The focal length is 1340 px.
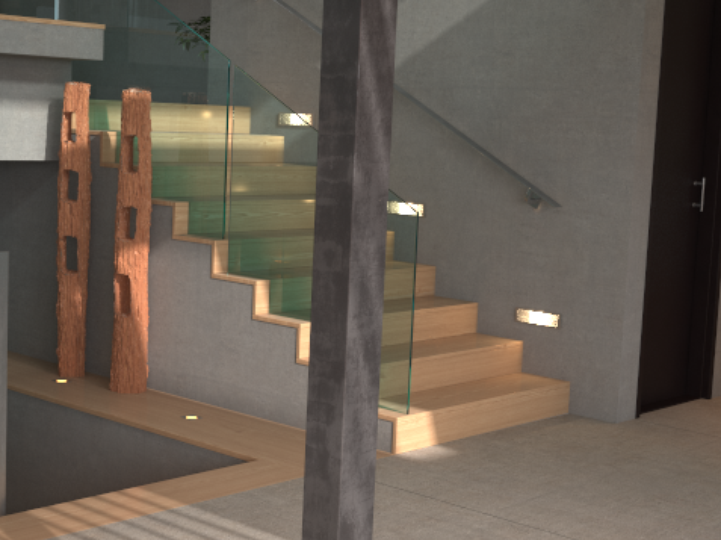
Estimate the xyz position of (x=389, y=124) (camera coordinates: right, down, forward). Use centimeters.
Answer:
(7, -34, 312)

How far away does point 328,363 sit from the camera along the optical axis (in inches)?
124

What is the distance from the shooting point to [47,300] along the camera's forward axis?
794 cm

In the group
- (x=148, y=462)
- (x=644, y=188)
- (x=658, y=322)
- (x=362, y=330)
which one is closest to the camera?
(x=362, y=330)

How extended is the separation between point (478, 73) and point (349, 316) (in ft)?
15.0

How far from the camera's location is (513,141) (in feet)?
24.0

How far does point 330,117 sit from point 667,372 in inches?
195

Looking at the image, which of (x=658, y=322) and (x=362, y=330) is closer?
(x=362, y=330)

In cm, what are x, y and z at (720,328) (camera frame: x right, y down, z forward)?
(209, 34, 772)

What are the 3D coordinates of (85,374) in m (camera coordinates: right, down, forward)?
(-1.57, 0.60, 7.64)

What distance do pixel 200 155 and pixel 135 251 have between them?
62 centimetres

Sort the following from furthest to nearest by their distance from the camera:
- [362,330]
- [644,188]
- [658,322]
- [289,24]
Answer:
1. [289,24]
2. [658,322]
3. [644,188]
4. [362,330]

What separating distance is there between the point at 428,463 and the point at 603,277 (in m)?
1.61

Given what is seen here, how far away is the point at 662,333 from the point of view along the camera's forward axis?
750 centimetres

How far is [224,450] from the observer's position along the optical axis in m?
6.10

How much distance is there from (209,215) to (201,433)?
1262mm

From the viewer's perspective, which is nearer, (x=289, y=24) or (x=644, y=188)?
(x=644, y=188)

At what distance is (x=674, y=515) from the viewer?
5.37 metres

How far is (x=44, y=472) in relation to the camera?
7097 millimetres

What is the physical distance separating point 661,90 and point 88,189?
3162 millimetres

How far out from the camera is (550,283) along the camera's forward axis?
7.20 m

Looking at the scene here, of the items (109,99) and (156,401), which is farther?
(109,99)

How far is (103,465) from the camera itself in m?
6.74
